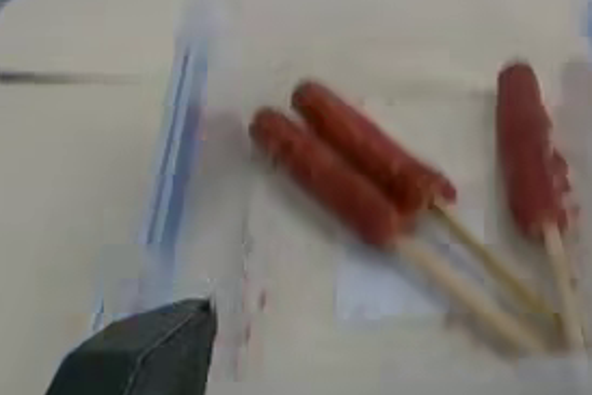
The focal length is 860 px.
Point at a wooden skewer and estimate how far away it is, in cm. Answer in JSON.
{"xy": [426, 262], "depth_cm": 25.9}
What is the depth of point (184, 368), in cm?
8.9
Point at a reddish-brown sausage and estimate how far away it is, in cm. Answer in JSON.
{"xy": [532, 165], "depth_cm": 27.0}
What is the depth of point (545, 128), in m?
0.283
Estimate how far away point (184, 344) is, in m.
0.089
